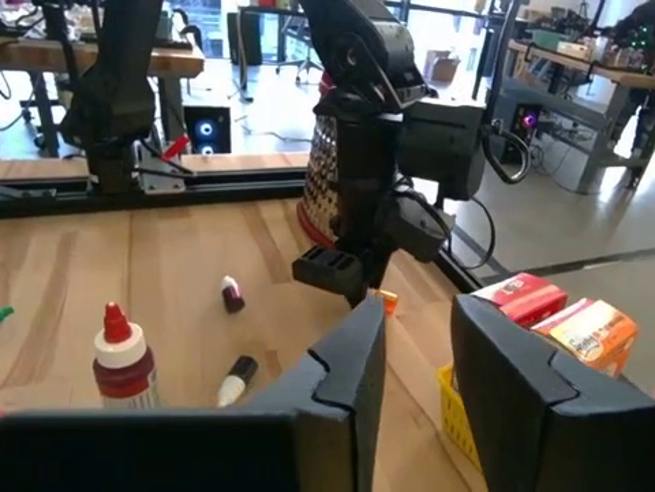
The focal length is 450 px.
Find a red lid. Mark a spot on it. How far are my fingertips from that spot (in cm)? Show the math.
Where the fingertips would meet: at (427, 317), depth ≈ 10.9 cm
Red lid: at (116, 327), depth ≈ 26.8 cm
Ahead = object depth - fingertip depth = 26.8 - 10.9 = 15.9 cm
Right of the fingertips ≈ -17.3 cm
Down from the fingertips ≈ 3.4 cm
Straight-line distance = √(ahead² + right² + down²) = √(15.9² + (-17.3)² + 3.4²) = 23.7 cm
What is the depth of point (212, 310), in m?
0.443
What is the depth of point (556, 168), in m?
3.385
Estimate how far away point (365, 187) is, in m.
0.404
